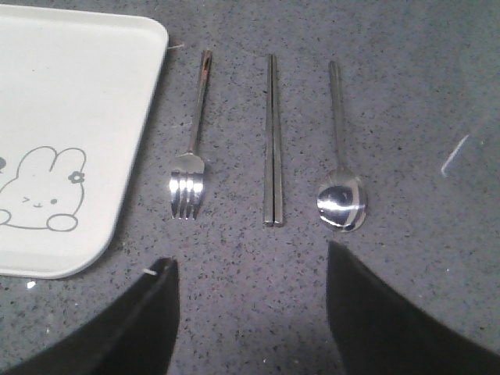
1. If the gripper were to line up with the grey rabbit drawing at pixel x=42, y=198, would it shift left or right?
Left
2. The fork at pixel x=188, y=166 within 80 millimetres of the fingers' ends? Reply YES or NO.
NO
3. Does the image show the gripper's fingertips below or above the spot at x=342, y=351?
Above
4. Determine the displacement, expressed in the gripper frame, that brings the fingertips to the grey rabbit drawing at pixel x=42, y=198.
151 millimetres to the left, then 40 millimetres down, then 156 millimetres forward
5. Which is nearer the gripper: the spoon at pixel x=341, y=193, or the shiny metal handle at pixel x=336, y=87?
The spoon
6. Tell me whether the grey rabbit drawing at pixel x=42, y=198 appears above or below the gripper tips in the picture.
Above
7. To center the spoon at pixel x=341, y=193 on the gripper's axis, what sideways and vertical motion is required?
67 millimetres to the right, then 42 millimetres down
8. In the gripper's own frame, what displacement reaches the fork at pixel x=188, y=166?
50 millimetres to the left, then 24 millimetres down, then 183 millimetres forward
